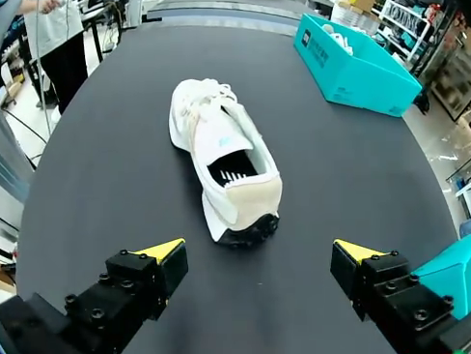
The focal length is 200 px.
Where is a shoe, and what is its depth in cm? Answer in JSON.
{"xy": [211, 127], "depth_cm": 23.0}
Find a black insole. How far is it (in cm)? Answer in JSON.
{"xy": [237, 163], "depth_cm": 23.5}
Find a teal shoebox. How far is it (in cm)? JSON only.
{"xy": [368, 80], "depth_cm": 41.4}
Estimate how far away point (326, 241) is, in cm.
27.4
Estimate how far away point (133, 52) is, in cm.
46.7
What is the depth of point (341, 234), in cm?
28.4
